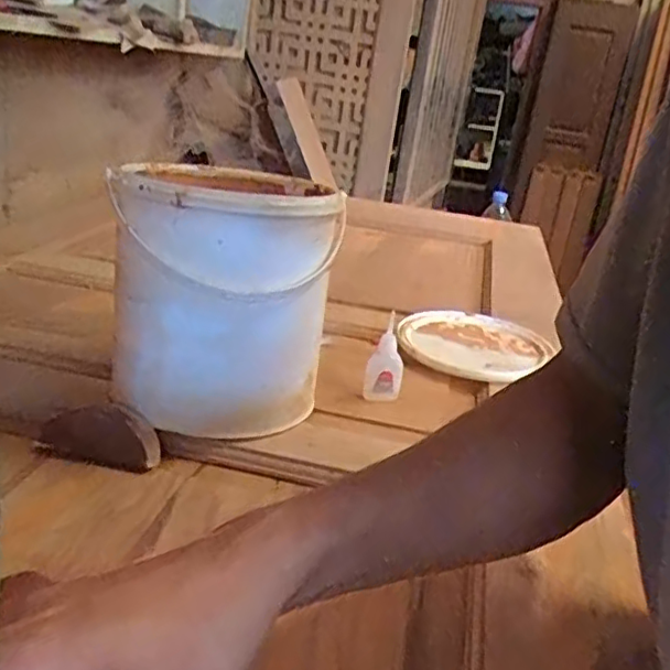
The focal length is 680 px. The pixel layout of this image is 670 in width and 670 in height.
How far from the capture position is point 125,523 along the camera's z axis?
0.445 meters

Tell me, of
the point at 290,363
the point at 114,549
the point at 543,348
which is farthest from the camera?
the point at 543,348

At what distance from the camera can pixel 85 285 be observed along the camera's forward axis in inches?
33.33

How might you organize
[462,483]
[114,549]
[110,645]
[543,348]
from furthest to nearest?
[543,348] → [114,549] → [462,483] → [110,645]

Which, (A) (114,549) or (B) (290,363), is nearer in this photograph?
(A) (114,549)

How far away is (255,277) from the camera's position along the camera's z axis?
48.7 cm

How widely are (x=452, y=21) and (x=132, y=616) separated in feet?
7.789

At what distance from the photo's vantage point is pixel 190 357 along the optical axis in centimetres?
51.6

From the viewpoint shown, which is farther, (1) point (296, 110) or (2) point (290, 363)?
(1) point (296, 110)

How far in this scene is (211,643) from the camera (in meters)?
0.233

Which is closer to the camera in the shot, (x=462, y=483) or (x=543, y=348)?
(x=462, y=483)

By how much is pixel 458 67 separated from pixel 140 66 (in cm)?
156.3

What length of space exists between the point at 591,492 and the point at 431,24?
6.542 feet

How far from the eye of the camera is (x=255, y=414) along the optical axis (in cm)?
53.8

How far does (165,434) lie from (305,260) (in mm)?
169

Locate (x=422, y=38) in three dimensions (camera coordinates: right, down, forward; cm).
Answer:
(26.1, -88.5, 203.6)

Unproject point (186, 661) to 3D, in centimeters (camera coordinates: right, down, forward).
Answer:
(-4.9, 10.8, 22.6)

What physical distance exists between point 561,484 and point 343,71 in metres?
1.830

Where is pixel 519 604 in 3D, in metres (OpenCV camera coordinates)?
(0.108, 0.158, 0.400)

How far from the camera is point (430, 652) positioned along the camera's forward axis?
37.4 centimetres

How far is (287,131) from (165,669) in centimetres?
172.4

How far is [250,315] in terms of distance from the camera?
1.660 ft

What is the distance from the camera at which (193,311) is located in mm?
499
